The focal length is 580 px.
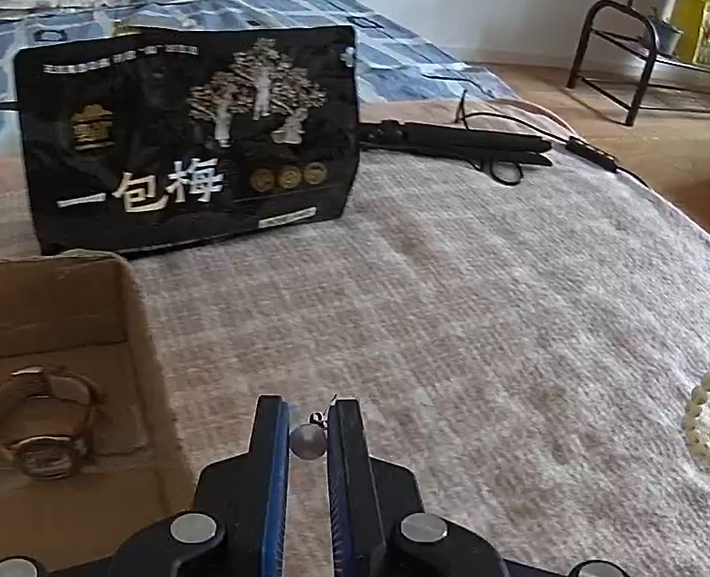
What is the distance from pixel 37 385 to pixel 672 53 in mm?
2357

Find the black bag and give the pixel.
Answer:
(198, 146)

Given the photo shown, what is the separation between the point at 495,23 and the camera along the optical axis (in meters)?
1.948

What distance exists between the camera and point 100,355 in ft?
0.981

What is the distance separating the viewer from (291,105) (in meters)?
0.387

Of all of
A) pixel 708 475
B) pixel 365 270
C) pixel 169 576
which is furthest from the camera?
pixel 365 270

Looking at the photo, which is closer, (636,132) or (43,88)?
(43,88)

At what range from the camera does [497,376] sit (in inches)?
13.60

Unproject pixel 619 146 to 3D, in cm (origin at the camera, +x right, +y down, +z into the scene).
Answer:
(82.7, -42.8, 162.6)

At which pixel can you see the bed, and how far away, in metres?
[536,334], 0.381 metres

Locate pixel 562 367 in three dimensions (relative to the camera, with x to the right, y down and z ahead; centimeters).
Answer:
(13.6, 5.2, 36.0)

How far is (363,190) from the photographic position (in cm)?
49.0

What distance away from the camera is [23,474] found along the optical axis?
230 mm

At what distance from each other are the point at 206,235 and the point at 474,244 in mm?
209

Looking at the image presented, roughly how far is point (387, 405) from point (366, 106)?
418 mm

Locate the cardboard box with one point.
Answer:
[137,334]

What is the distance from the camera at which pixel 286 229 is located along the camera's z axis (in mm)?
432

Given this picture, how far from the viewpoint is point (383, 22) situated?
1.062m

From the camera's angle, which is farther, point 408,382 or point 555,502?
point 408,382

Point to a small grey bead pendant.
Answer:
[306, 439]

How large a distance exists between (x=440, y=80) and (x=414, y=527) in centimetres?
80.7
